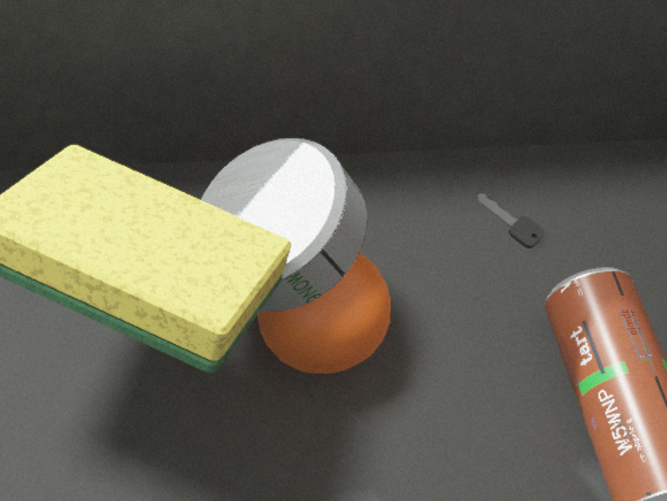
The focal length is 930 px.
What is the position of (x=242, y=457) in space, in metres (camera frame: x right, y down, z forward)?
(-0.047, 0.106, 0.482)

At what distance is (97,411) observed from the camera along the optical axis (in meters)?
0.484

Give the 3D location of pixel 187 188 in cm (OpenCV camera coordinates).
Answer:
(-8.9, -3.8, 57.0)

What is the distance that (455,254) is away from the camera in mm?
573

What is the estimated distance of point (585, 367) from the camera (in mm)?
499

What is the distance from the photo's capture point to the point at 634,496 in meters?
0.461

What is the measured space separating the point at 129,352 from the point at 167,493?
0.265ft

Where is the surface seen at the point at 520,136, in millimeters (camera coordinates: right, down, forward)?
(127, -78, 623)

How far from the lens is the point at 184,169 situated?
577 mm

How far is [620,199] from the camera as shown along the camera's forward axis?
620 millimetres

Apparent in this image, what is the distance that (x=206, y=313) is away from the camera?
364mm

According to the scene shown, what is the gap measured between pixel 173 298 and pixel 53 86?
0.198 m

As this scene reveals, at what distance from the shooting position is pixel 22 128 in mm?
529

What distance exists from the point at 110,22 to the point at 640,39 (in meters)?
0.315

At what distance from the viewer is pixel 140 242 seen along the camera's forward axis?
0.387 m
